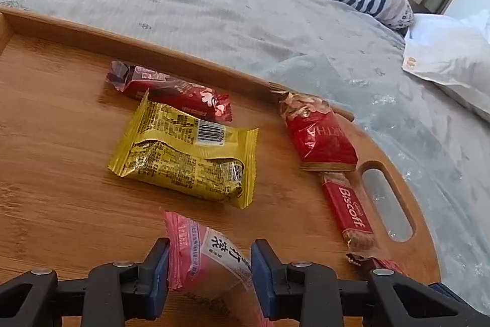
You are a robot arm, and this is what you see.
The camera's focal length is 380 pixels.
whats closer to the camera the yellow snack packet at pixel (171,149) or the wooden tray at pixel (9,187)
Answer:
the wooden tray
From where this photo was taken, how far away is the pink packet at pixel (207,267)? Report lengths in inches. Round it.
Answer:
6 in
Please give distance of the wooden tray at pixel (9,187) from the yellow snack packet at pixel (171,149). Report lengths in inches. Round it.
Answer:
4 in
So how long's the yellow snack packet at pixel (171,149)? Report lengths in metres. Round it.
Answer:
0.08 m
